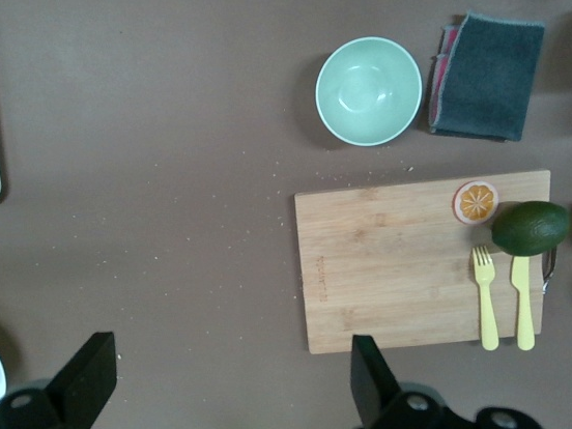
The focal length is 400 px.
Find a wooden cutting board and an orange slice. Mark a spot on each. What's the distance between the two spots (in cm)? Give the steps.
Wooden cutting board: pixel (387, 266), depth ~ 54.0 cm
Orange slice: pixel (476, 199), depth ~ 51.4 cm
Offset in the image plane ~ 14.1 cm
Depth offset = 54.0 - 51.4 = 2.6 cm
Straight-line distance = sqrt(offset in the image plane**2 + depth offset**2) = sqrt(14.1**2 + 2.6**2) = 14.3 cm
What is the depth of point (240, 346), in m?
0.592
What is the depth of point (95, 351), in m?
0.132
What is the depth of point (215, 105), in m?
0.510
